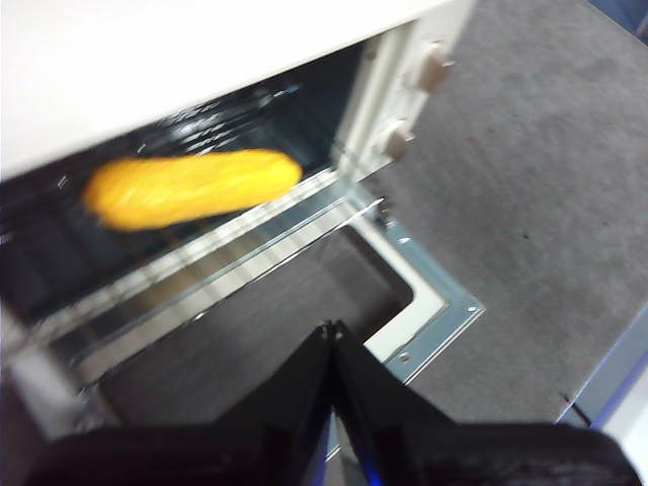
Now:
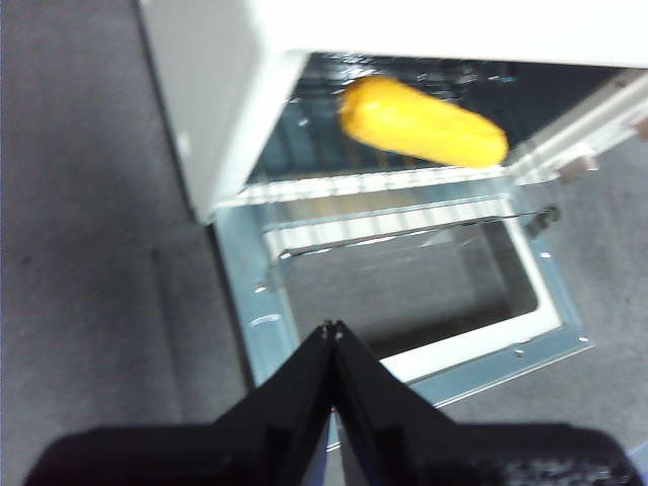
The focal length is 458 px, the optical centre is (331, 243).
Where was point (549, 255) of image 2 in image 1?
[408, 238]
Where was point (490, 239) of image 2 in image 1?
[355, 244]
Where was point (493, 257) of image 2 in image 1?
[367, 259]
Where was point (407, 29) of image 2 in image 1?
[2, 149]
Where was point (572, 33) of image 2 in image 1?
[241, 54]
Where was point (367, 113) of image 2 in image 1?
[108, 207]
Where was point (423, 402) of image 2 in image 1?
on the gripper
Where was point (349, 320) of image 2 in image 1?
[226, 400]
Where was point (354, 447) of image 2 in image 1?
on the gripper
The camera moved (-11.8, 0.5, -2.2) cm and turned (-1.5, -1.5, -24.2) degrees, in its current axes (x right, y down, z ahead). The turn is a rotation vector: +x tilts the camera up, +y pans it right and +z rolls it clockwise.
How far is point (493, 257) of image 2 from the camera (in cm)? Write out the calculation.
Match in image 1: (367, 259)
Lens distortion: small
Corrected for the turn = (367, 259) rotated by (1.5, 1.5, 24.2) degrees = (371, 263)
Parallax in x = 371 - 493 = -122 px
Pixels from centre = 371 - 331 = 40 px
Depth = (focal length · move right - pixels from centre · move ahead) / parallax = (458 · (-11.8) - 40 · (-2.2)) / (-122) = (-5404.4 - (-88)) / (-122) = -5316.4 / (-122) = 43.6 cm
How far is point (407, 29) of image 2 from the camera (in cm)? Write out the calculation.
Match in image 1: (2, 149)
Lens distortion: small
Corrected for the turn = (2, 149) rotated by (1.5, 1.5, 24.2) degrees = (85, 15)
Parallax in x = 85 - 407 = -322 px
Pixels from centre = 85 - 331 = -246 px
Depth = (focal length · move right - pixels from centre · move ahead) / parallax = (458 · (-11.8) - (-246) · (-2.2)) / (-322) = (-5404.4 - 541.2) / (-322) = -5945.6 / (-322) = 18.5 cm
